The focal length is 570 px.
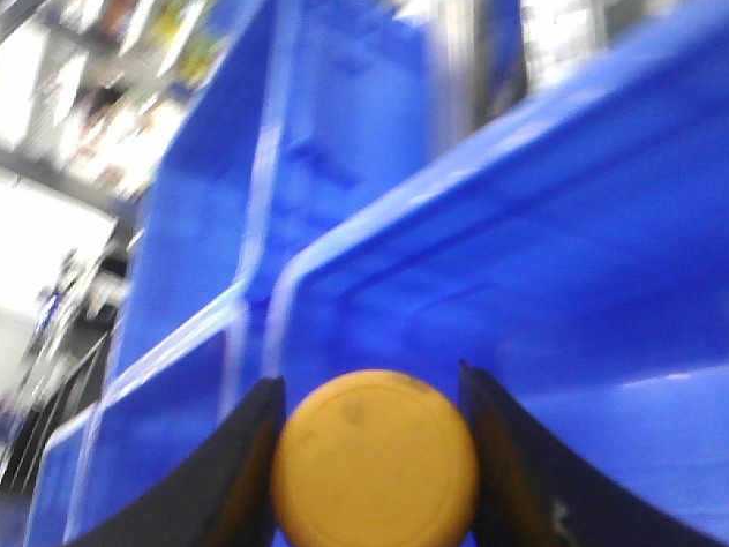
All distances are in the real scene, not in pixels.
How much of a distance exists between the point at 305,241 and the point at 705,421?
253 mm

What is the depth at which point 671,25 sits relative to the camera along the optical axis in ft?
0.493

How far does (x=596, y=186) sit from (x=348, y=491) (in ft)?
0.516

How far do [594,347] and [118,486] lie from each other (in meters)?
0.567

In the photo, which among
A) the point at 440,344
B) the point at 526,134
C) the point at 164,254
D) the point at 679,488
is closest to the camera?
the point at 526,134

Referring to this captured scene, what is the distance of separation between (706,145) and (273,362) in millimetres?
213

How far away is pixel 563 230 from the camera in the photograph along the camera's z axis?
0.240m

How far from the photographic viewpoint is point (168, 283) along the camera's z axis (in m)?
0.757

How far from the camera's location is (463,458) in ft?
0.322

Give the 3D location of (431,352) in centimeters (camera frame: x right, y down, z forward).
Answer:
(4.1, 4.8, 34.7)

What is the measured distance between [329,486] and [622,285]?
24.3 centimetres

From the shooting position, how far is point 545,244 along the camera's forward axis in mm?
252

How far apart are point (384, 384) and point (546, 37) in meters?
0.426

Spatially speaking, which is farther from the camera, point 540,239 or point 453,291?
point 453,291

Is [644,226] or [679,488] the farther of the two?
[679,488]

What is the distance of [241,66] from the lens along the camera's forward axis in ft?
2.031

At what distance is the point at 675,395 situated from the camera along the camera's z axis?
0.931ft

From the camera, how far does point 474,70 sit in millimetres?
490

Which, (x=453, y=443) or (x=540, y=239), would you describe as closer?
(x=453, y=443)

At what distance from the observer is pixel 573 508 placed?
6.9 cm

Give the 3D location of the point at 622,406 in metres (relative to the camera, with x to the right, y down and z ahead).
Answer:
(0.136, 0.070, 0.305)

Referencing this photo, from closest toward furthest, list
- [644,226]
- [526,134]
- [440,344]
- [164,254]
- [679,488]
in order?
1. [526,134]
2. [644,226]
3. [679,488]
4. [440,344]
5. [164,254]

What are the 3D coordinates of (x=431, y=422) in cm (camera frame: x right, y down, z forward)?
(1.2, 2.6, 10.1)
